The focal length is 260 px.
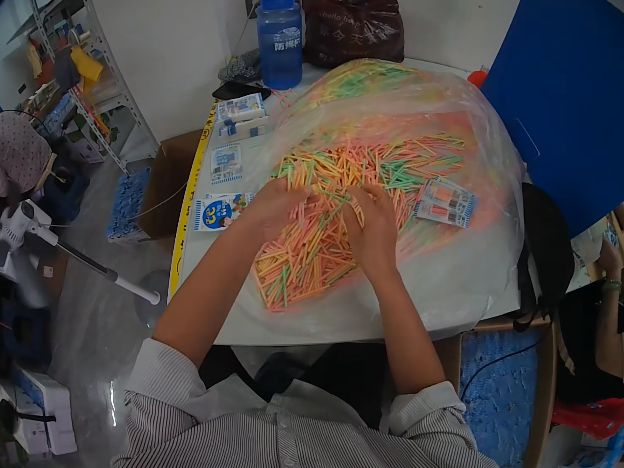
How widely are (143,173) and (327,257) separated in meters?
1.187

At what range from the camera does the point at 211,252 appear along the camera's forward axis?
273 millimetres

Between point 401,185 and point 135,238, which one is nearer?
point 401,185

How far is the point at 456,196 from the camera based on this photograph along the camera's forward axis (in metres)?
0.423

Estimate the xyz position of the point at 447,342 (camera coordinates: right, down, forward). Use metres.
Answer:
(0.281, 0.223, 0.445)

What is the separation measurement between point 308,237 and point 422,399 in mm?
292

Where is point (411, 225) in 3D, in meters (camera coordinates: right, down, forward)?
(0.177, -0.017, 0.436)

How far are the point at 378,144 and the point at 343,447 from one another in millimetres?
533

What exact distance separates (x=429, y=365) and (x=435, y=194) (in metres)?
0.308

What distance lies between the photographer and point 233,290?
290 millimetres

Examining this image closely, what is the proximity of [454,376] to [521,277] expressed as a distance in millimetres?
249

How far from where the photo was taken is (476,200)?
0.428 m

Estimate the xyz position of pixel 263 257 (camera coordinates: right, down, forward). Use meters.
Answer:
(-0.076, 0.037, 0.402)

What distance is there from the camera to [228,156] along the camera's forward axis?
1.675ft

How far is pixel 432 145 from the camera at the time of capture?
1.768ft

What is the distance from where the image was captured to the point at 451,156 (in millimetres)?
536

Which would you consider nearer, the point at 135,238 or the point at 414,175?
the point at 414,175

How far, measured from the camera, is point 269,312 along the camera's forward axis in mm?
364

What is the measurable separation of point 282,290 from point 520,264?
473mm

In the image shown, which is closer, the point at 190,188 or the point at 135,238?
the point at 190,188

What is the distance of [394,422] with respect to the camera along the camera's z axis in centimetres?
24.9
